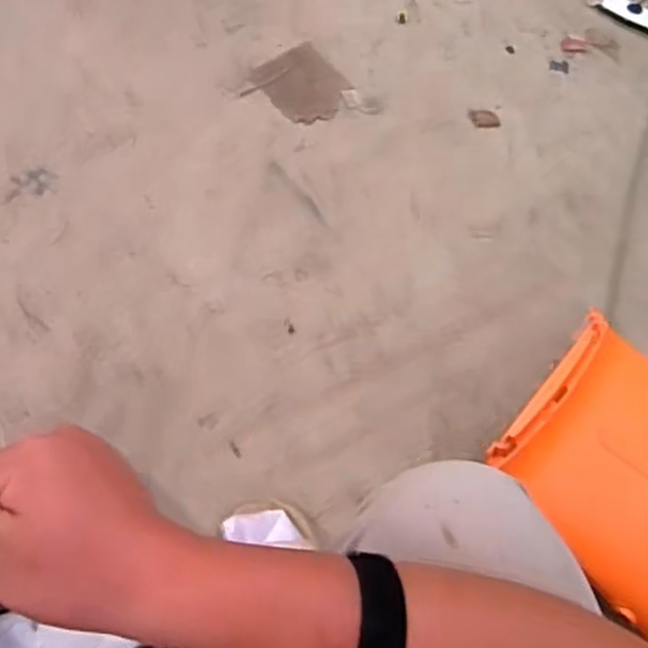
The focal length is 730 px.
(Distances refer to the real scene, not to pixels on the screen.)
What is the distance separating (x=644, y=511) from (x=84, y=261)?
760mm

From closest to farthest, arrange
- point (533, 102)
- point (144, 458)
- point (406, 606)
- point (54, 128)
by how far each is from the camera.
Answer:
point (406, 606), point (144, 458), point (54, 128), point (533, 102)

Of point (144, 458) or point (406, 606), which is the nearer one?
point (406, 606)

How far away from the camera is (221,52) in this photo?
117.1 centimetres

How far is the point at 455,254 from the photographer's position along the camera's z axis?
1.09 m

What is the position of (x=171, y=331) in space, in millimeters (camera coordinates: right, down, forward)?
(-209, 8, 969)

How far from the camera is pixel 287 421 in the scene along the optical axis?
966mm

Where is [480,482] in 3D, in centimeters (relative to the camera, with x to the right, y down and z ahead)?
(8.9, 9.1, 46.4)

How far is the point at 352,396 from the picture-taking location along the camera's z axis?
39.11 inches

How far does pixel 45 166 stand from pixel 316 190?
0.42m

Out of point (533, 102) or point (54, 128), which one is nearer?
point (54, 128)

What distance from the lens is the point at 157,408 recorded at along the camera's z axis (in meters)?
0.93

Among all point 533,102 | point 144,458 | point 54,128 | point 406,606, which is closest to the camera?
point 406,606

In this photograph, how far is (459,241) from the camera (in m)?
1.10

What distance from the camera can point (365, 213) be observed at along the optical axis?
43.18 inches

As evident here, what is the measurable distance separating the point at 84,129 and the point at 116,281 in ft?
0.91

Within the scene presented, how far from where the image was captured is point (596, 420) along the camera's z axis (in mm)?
970

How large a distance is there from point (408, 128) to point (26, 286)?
2.120 feet

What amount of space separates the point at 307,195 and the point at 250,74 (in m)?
0.25

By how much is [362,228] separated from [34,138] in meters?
0.52

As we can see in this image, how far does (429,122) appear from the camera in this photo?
1.20m

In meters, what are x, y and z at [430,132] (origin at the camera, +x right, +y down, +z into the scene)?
(0.166, -0.312, 1.188)
